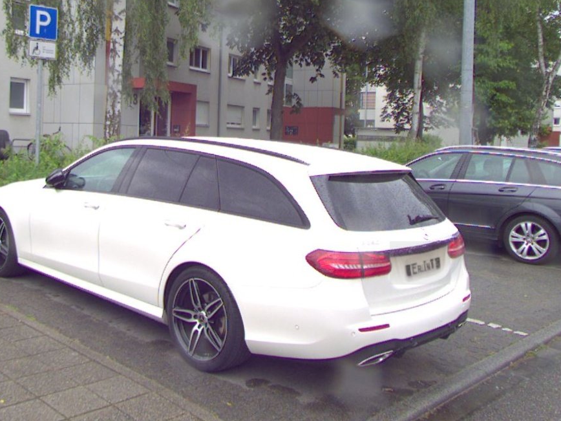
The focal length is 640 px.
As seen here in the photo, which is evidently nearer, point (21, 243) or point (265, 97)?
point (21, 243)

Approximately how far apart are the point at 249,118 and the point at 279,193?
108 ft

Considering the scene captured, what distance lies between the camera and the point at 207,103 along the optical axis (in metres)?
32.5

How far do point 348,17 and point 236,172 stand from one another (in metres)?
23.3

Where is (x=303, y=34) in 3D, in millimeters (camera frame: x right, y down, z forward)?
(862, -6550, 25015)

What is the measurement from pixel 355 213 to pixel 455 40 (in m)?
27.4

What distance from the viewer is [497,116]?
5225 cm

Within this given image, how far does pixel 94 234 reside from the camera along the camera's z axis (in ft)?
16.5

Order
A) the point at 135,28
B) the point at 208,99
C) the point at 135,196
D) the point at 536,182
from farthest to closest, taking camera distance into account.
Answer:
the point at 208,99 → the point at 135,28 → the point at 536,182 → the point at 135,196

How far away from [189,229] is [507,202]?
239 inches

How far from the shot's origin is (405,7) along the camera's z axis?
24.3 m

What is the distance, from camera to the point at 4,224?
240 inches

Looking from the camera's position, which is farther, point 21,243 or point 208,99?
point 208,99

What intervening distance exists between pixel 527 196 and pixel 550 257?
0.79 m

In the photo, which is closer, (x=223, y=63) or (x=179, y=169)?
(x=179, y=169)

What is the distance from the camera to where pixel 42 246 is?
5.59 metres

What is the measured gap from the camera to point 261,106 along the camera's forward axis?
3790 cm

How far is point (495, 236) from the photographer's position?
953 cm

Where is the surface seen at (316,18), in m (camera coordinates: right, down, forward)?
(1.35, -7.14, 24.95)

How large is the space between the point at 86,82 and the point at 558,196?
15974mm

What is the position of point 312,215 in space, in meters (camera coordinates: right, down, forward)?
(0.18, 0.03, 3.96)

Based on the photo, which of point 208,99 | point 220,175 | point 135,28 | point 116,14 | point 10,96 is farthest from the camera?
point 208,99

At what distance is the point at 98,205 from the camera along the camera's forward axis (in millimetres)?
5032
